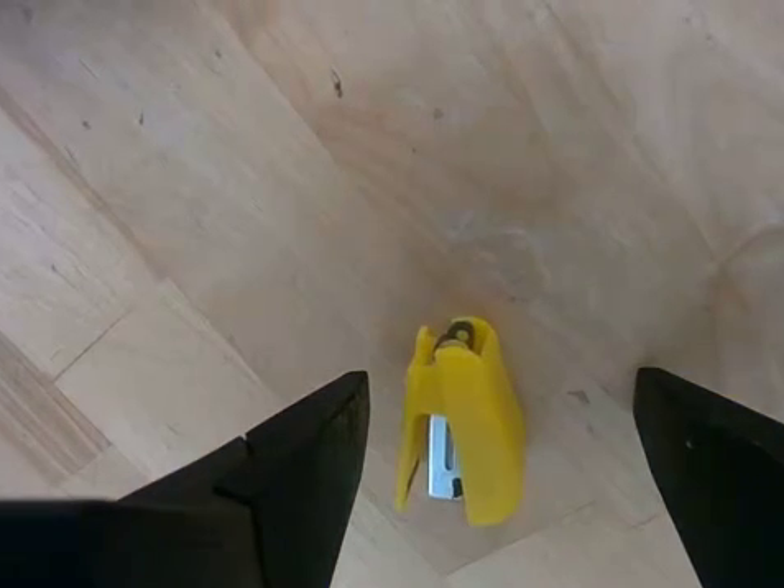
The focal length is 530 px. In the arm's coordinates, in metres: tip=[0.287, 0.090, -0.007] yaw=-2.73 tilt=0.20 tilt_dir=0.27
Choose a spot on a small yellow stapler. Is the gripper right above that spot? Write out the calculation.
Small yellow stapler: pixel (462, 424)
Where the gripper would land: (500, 388)
Error right in the picture ~ -0.004 m
Error up in the picture ~ 0.000 m
Picture right, in the arm's axes = (cos(yaw), sin(yaw)) = (cos(-2.73), sin(-2.73)) = (-0.916, -0.400)
Picture up, in the arm's axes = (-sin(yaw), cos(yaw)) = (0.400, -0.916)
Move = error right * picture right + error up * picture up = -0.004 * (-0.916, -0.400) + 0.000 * (0.400, -0.916) = (0.004, 0.002) m
Goal = tip + move = (0.287, 0.090) + (0.004, 0.002) = (0.291, 0.092) m
Distance to move = sqrt(0.004**2 + 0.002**2) = 0.004 m
Lined up (within 0.02 m)? 0.004 < 0.02, so yes
